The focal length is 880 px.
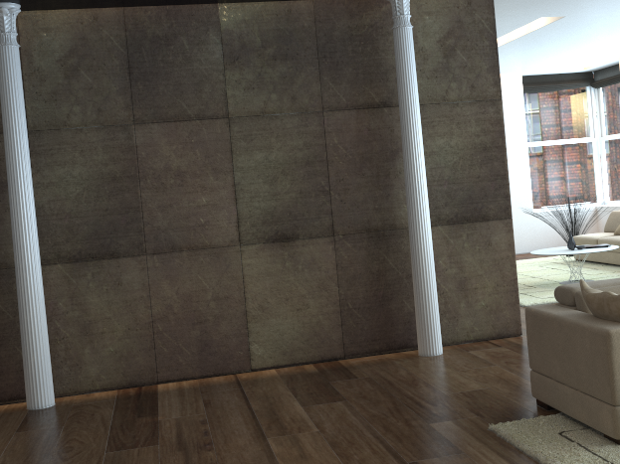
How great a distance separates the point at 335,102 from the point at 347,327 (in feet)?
5.95

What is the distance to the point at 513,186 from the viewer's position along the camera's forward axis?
47.6ft

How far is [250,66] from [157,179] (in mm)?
1143

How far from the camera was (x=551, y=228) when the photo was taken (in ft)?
48.1

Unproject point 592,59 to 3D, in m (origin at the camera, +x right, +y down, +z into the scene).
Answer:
(4.32, -2.64, 13.19)

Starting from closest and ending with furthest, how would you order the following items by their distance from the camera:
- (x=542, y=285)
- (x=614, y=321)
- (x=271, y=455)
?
1. (x=614, y=321)
2. (x=271, y=455)
3. (x=542, y=285)

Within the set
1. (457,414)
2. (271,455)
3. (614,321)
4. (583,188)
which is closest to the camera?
(614,321)

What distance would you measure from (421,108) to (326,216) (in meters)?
1.18

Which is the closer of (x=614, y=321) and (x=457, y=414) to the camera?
(x=614, y=321)

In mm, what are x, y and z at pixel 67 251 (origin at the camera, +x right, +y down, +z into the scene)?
(-1818, 146, 6746)

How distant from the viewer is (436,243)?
7.24 metres

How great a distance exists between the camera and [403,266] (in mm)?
7200

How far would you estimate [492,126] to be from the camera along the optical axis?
7294 mm

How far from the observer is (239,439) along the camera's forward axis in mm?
5126

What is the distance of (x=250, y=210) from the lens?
6.97m

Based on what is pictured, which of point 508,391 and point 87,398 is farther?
point 87,398

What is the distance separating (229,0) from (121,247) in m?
2.07

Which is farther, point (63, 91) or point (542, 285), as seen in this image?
point (542, 285)

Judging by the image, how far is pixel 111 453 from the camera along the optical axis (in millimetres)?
5111

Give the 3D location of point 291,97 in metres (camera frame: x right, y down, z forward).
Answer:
(-0.15, -1.07, 7.00)

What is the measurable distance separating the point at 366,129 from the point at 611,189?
29.8 ft

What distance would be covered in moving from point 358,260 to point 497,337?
1.36 m

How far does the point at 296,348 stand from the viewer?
7068 mm
